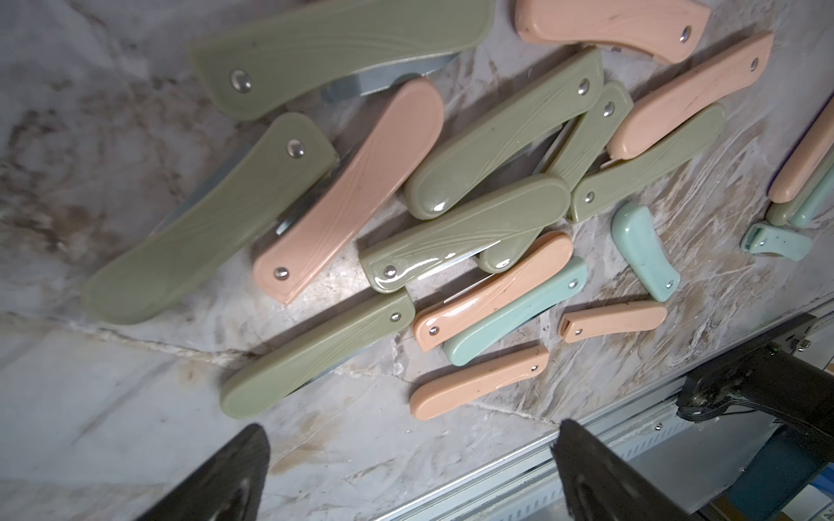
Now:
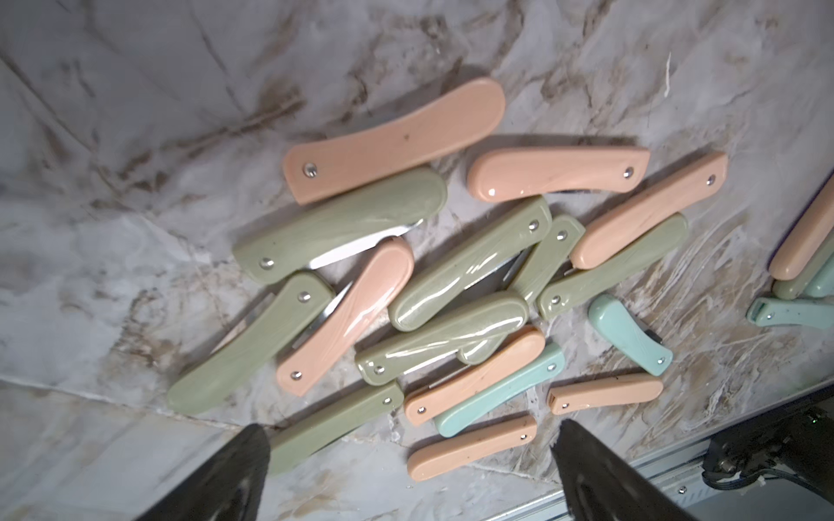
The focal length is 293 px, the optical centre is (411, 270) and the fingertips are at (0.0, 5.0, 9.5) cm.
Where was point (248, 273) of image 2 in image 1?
[211, 101]
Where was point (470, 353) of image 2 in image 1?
[495, 257]
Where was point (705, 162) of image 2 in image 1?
[753, 40]
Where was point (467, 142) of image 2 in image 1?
out of view
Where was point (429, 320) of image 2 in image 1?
[456, 205]
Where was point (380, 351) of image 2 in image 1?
[393, 246]
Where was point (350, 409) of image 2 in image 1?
[349, 326]
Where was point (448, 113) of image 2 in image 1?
out of view
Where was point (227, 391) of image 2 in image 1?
[180, 297]
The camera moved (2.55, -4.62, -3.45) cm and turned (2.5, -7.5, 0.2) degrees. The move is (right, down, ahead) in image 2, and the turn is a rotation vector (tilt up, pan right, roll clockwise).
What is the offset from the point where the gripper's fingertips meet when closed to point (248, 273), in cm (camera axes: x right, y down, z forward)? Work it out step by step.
In image 1: (211, 101)
Lens distortion: small
Without the rotation = (211, 101) rotated by (-2.5, 7.5, -0.2) degrees = (266, 130)
Shift in y = 130 - 273 = -143 px
Pixels from centre = 130 - 270 = -140 px
Depth = (focal length * move down - pixels from centre * move ahead) / shift = (293 * (-4.62) - (-140) * (-3.45)) / (-143) = (-1353.66 - 483) / (-143) = -1836.66 / (-143) = 12.8 cm
Right of the camera = (x - centre x) * depth / focal length = (248 - 411) * 12.8 / 293 = -7.1 cm
Down from the camera = (y - centre y) * depth / focal length = (273 - 270) * 12.8 / 293 = 0.1 cm
Offset = (right, down, depth) - fingertips = (-7.1, 0.1, 12.8) - (0.0, 5.0, 9.5) = (-7.1, -4.9, 3.3) cm
Between the fingers? no
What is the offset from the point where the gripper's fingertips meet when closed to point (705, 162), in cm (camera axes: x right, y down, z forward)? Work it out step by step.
In image 1: (753, 40)
Lens distortion: small
Without the rotation = (753, 40) rotated by (-2.5, 7.5, -0.2) degrees = (843, 19)
Shift in y = 19 - 162 = -143 px
Pixels from centre = 19 - 270 = -251 px
Depth = (focal length * move down - pixels from centre * move ahead) / shift = (293 * (-4.62) - (-251) * (-3.45)) / (-143) = (-1353.66 - 865.95) / (-143) = -2219.61 / (-143) = 15.5 cm
Right of the camera ~ 15.5 cm
Down from the camera ~ -5.4 cm
Offset = (right, down, depth) - fingertips = (15.5, -5.4, 15.5) - (0.0, 5.0, 9.5) = (15.5, -10.4, 6.0) cm
Between the fingers? no
